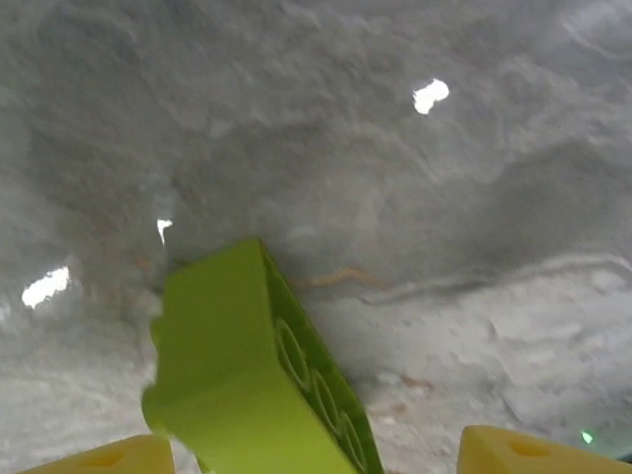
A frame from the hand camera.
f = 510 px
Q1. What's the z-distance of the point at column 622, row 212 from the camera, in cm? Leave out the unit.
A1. 10.4

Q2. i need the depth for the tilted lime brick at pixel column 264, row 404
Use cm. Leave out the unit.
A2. 7.0

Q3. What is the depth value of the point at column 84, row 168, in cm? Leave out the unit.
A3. 7.9

